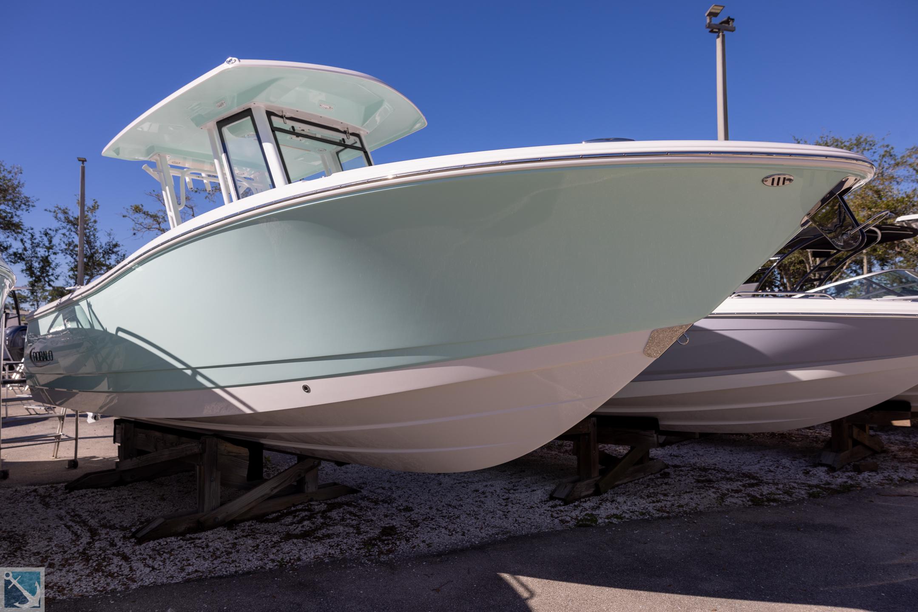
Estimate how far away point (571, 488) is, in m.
4.133
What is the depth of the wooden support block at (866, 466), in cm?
496.1
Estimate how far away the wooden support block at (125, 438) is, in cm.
460.5
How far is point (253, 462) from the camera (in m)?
4.027
